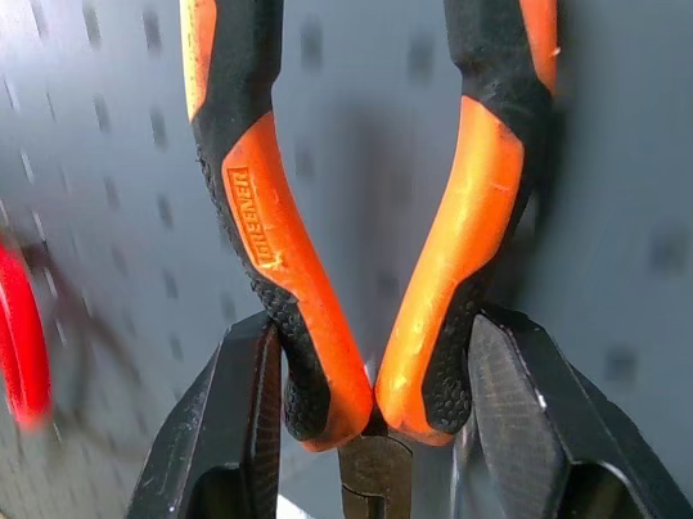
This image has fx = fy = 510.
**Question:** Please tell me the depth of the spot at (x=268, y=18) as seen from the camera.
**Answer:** 6.9 cm

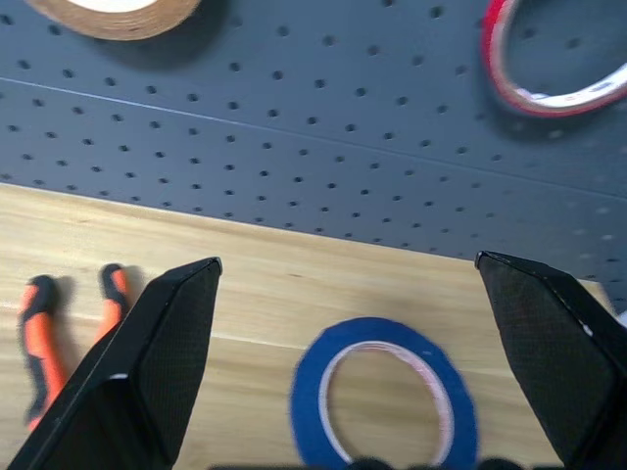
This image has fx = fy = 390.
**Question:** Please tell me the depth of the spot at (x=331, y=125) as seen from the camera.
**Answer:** 24.6 cm

